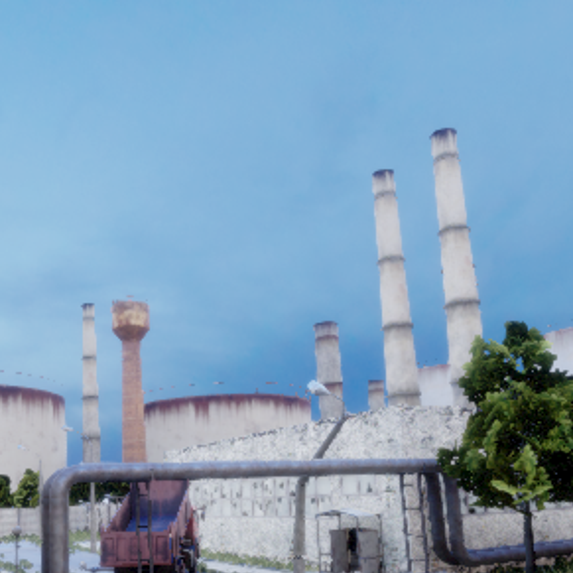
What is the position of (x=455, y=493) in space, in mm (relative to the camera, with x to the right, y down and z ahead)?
(7082, 8990, 27100)

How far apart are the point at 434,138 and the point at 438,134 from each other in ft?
1.42

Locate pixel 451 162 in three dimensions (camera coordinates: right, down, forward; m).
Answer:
(12.77, -9.25, 56.63)

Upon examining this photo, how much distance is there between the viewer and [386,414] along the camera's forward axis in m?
30.2

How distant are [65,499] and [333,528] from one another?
709 inches

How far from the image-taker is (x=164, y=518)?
29.8 m

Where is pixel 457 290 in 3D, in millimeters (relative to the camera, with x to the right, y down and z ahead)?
(12981, 927, 53041)

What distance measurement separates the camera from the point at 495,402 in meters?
24.3

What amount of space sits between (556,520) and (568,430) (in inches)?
484

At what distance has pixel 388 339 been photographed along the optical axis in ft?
190

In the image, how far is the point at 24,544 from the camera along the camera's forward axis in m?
58.8

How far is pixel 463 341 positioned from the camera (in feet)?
169

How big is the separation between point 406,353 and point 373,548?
96.4 ft

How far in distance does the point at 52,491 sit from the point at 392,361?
42674mm

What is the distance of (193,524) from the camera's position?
31.8 meters

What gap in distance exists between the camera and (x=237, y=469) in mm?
21337

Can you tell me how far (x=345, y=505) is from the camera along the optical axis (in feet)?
103
